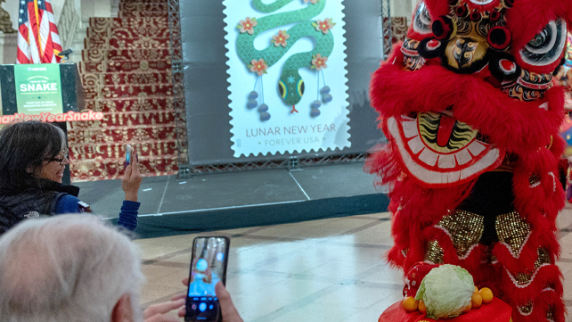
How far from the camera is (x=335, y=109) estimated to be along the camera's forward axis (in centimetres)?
827

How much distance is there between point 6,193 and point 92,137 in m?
6.06

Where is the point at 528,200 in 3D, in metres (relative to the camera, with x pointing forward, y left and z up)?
(2.31, -0.91, -0.15)

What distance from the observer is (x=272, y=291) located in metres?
3.77

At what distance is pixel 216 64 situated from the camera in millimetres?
7833

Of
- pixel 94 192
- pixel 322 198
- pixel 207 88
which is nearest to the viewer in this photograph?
pixel 94 192

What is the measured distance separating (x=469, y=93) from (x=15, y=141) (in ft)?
4.73

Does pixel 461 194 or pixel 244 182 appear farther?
pixel 244 182

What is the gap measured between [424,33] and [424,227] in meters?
0.75

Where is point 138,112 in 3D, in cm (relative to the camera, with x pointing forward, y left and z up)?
(844, 195, 64)

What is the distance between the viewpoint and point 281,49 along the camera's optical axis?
26.2 feet

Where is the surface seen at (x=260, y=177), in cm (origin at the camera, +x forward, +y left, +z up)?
(722, 29, -18)

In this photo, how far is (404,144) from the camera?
2.38m

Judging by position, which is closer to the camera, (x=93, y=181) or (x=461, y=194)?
(x=461, y=194)

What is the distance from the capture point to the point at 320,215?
5.97 meters

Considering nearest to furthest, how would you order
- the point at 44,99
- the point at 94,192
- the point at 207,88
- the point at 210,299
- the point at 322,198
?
the point at 210,299, the point at 94,192, the point at 44,99, the point at 322,198, the point at 207,88

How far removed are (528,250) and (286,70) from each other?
5.94m

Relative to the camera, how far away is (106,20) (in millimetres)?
9670

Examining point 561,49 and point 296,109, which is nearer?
point 561,49

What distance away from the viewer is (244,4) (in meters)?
7.85

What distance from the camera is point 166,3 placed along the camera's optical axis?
11.1 m

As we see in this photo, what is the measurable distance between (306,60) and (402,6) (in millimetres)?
2736

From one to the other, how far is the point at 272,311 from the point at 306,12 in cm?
539
